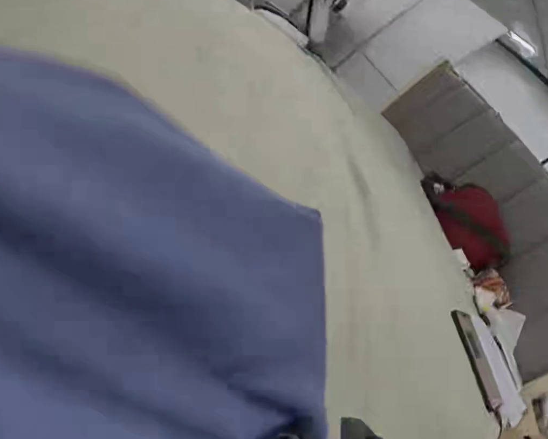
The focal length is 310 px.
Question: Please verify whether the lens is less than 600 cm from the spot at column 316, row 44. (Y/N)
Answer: Y

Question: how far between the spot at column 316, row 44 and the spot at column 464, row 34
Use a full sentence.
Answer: The spot at column 464, row 34 lies at a distance from the spot at column 316, row 44 of about 133.0 cm.

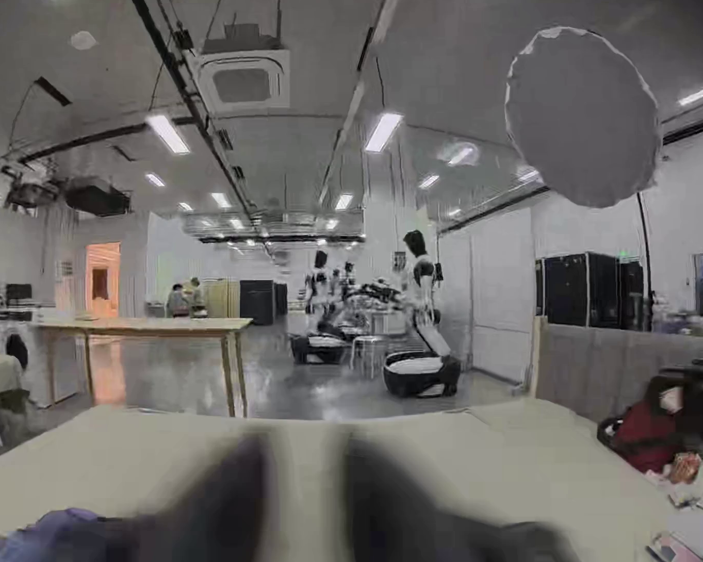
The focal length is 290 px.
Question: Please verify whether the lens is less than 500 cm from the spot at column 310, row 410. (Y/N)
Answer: Y

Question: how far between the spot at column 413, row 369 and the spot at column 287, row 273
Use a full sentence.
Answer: The spot at column 287, row 273 lies at a distance from the spot at column 413, row 369 of about 628.5 cm.

